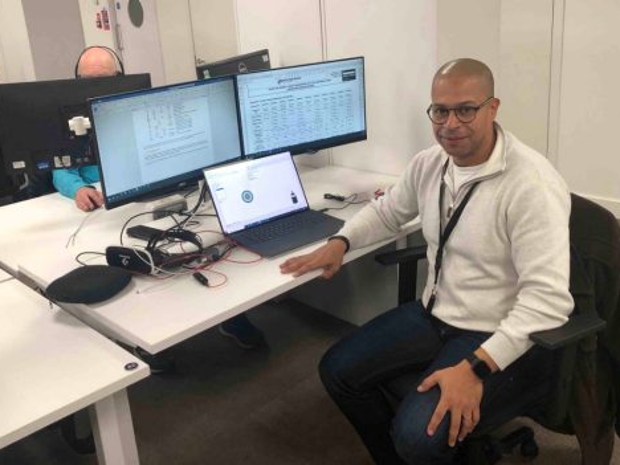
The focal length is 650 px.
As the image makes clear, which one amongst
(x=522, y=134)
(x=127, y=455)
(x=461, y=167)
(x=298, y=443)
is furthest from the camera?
(x=522, y=134)

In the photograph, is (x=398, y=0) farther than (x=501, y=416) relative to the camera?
Yes

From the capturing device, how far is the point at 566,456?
6.60 ft

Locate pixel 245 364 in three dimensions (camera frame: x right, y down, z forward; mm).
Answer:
(-263, 544, 2695)

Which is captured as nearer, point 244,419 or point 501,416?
point 501,416

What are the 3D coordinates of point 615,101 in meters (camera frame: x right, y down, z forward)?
(1.77, -0.76, 3.75)

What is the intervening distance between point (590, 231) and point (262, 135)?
1.21 meters

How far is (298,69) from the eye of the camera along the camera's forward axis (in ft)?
7.66

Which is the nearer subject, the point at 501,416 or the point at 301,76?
the point at 501,416

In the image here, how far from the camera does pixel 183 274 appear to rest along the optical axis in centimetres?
182

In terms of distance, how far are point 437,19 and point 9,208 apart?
1.82 m

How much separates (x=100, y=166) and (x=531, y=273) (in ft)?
4.05

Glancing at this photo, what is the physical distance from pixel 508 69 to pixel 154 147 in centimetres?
221

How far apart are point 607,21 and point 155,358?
9.88 ft

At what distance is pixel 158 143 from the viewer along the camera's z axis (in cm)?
206

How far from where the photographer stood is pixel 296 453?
214 cm

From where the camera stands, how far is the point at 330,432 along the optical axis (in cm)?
224

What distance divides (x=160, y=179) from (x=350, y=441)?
3.48 feet

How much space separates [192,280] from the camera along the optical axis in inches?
70.2

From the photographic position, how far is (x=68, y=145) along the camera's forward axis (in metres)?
2.44

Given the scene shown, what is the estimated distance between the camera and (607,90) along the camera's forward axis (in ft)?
12.3

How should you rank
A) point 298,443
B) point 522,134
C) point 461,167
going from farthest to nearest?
point 522,134, point 298,443, point 461,167

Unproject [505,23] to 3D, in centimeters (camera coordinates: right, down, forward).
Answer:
(103, -110, 342)
